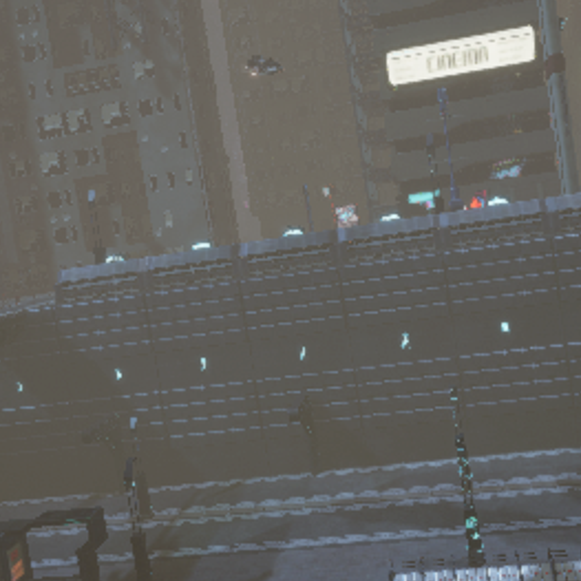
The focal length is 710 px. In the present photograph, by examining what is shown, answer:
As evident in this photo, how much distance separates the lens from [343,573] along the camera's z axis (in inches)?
1193

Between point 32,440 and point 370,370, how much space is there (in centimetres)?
2195

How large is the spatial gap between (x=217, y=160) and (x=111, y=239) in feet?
37.5

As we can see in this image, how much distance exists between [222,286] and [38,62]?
29096 mm

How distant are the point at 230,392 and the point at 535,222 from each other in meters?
20.4

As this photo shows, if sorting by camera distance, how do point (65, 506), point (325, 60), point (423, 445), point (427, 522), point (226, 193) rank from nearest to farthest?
1. point (427, 522)
2. point (423, 445)
3. point (65, 506)
4. point (226, 193)
5. point (325, 60)

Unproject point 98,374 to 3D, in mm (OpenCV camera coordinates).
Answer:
(-11764, 5091, 44730)

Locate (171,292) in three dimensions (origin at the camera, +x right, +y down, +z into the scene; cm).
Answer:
(-704, 4, 4290)

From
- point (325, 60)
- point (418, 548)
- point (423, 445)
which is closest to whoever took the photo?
point (418, 548)

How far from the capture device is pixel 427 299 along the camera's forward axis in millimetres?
39964

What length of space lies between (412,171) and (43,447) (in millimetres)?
30925

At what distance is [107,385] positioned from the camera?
147ft

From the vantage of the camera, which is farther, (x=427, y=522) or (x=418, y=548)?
(x=427, y=522)

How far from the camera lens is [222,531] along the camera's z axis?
36.6 meters

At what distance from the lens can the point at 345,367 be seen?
137 ft

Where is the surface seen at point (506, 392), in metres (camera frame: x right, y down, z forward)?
(12.36, 5.68, 39.77)

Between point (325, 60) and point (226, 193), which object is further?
point (325, 60)

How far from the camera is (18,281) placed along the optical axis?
61.7m

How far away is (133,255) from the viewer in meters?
59.3

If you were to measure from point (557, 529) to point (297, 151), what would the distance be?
54.6 meters

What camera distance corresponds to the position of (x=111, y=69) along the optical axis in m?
57.7

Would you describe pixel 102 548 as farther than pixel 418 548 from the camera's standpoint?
Yes

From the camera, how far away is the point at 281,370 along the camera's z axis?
42.4m
